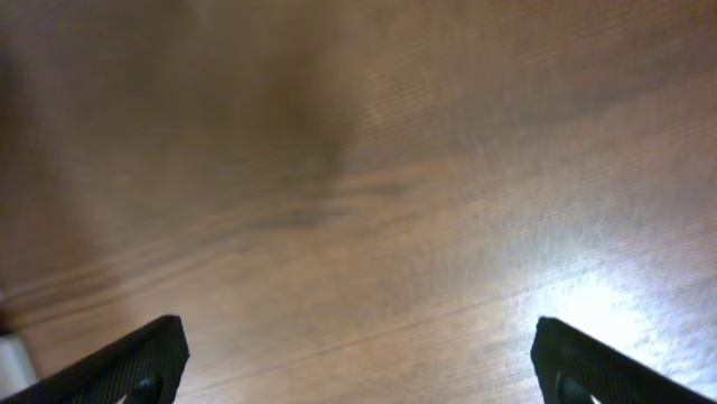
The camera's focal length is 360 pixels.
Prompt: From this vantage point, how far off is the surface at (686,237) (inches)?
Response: Somewhere near 7.1in.

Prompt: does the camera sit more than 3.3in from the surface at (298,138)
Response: Yep

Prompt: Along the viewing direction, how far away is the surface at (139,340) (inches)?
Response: Estimated at 3.0in.

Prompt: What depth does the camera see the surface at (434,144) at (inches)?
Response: Its depth is about 7.6in.

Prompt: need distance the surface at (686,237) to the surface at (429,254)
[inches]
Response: I'd say 5.0in.

